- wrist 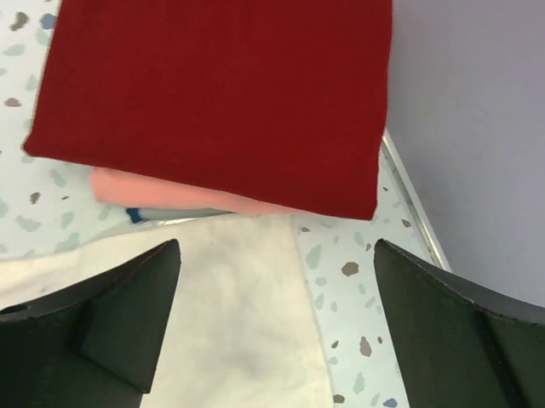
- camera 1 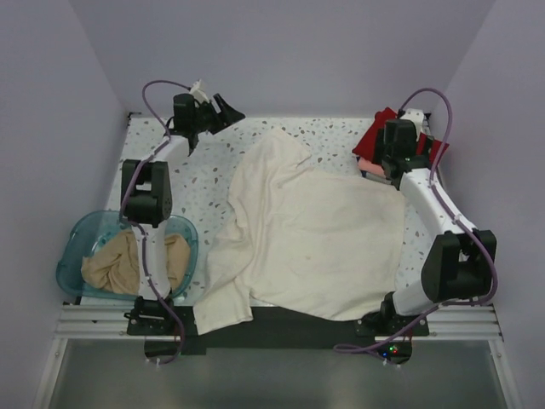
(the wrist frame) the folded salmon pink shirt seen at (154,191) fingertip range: 0.148 m
